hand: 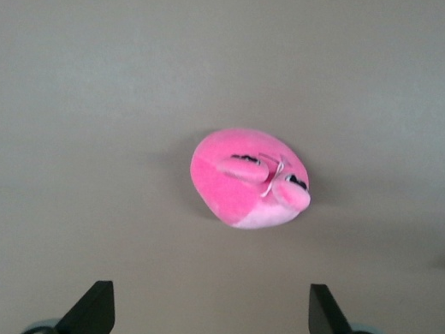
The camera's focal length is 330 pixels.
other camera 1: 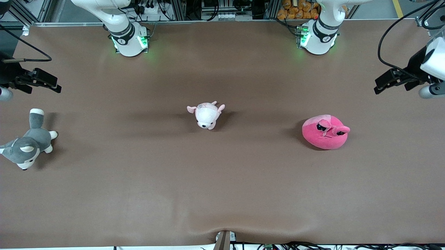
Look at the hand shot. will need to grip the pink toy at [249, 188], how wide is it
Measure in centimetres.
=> 16.9 centimetres.
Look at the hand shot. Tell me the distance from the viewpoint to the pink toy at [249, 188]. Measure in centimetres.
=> 43.6 centimetres.
